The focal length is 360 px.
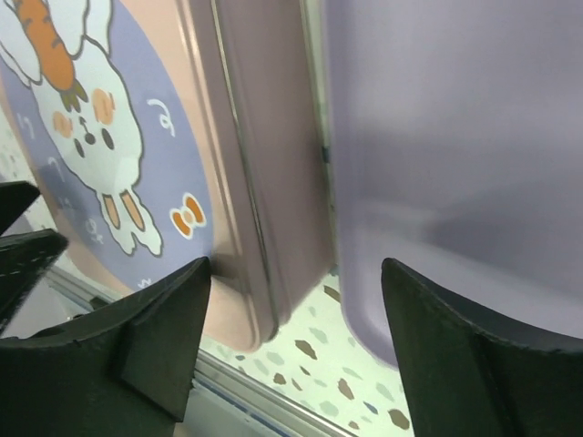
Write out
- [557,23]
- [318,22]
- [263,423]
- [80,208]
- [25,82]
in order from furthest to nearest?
[263,423]
[80,208]
[25,82]
[318,22]
[557,23]

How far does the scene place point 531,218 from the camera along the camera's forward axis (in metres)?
0.130

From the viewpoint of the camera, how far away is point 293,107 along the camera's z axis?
0.145m

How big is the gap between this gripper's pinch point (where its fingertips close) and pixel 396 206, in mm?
53

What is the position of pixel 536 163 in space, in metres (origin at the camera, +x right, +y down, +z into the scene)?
(0.081, -0.021, 0.121)

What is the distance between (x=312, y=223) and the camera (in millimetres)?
172

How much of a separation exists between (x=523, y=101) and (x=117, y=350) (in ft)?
0.442

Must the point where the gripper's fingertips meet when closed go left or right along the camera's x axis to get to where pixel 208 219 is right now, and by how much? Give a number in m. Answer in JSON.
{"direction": "left", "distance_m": 0.033}

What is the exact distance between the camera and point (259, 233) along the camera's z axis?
140 mm

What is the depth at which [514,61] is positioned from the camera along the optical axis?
0.111 metres

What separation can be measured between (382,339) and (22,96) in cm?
23.6

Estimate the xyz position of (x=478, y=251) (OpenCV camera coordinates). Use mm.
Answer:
(75, 11, 148)

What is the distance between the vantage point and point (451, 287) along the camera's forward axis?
163 millimetres

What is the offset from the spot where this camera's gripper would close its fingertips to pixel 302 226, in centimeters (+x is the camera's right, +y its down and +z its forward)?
(0.3, -1.7, 1.5)

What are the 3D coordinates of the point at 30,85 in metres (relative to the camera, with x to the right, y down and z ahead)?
(-0.133, -0.069, 0.176)

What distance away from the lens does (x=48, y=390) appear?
0.181 ft

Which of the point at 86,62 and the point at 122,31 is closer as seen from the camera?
the point at 122,31

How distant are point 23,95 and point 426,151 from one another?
0.204 metres

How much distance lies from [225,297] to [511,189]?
11.9 centimetres

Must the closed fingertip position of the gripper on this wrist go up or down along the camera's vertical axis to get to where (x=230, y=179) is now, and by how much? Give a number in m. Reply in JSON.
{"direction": "up", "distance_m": 0.033}

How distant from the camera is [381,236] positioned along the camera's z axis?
0.565ft

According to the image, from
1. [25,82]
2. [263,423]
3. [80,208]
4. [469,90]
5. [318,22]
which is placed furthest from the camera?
[263,423]

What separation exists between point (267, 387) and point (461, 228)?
0.848 ft

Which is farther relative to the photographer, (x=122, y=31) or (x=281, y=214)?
(x=281, y=214)

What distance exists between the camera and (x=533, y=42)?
10.6 cm

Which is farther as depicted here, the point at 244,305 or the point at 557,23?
the point at 244,305
